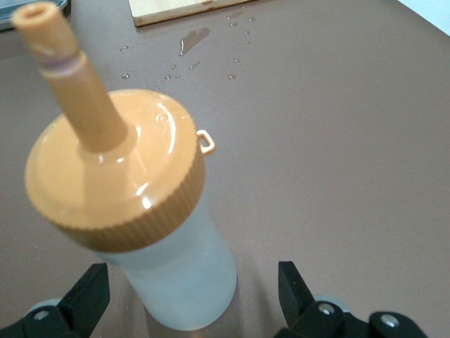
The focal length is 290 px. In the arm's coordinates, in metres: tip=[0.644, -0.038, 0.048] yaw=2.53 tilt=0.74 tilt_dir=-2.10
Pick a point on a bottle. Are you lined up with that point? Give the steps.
Bottle: at (141, 221)
Going straight down, the gripper lands at: (194, 265)
Error right in the image ≈ -0.001 m
Error up in the image ≈ -0.014 m (measured parallel to the ground, though from here the point appears above the landing spot)
Image right, in the arm's axes = (cos(yaw), sin(yaw)) = (cos(2.53), sin(2.53)) = (-0.819, 0.574)
Image up, in the arm's axes = (-sin(yaw), cos(yaw)) = (-0.574, -0.819)
Move = error right × image right + error up × image up = -0.001 × (-0.819, 0.574) + (-0.014) × (-0.574, -0.819) = (0.009, 0.011) m
Goal = tip + move = (0.644, -0.038) + (0.009, 0.011) = (0.653, -0.027) m
Distance to move = √(0.009² + 0.011²) = 0.014 m
Lined up (within 0.02 m)? 0.014 < 0.02, so yes
